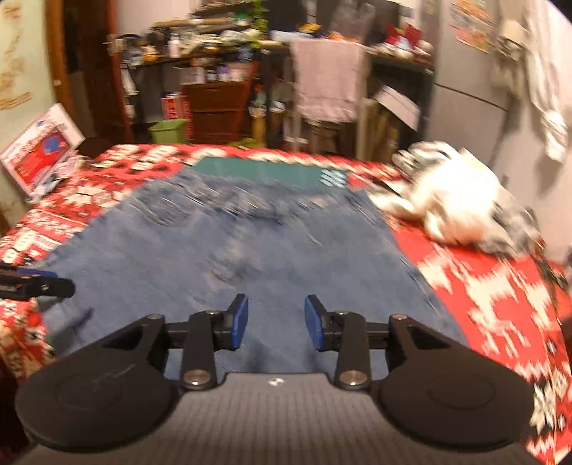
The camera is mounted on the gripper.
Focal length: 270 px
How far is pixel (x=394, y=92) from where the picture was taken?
Approx. 1231 millimeters.
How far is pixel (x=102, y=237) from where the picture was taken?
Approx. 310 millimeters.
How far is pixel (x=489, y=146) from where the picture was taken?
Approx. 1159 millimeters.
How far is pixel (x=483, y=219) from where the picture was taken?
Approx. 262 millimeters.
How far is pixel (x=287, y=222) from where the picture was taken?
Approx. 332 millimeters.
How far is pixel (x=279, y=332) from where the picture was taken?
Approx. 217 millimeters.
